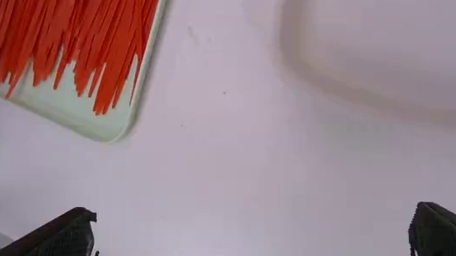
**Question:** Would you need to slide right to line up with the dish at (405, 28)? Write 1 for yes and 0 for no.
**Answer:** 1

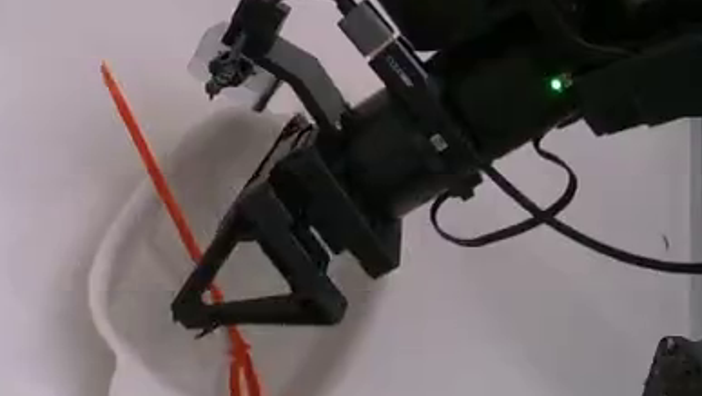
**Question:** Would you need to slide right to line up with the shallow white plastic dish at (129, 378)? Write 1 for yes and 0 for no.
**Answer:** 0

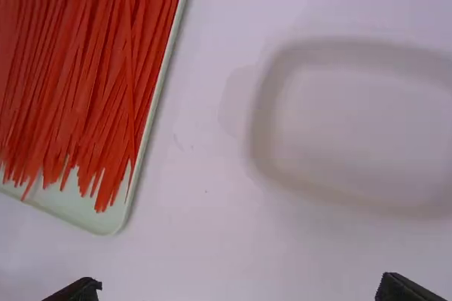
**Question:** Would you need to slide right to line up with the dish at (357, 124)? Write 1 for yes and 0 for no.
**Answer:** 1

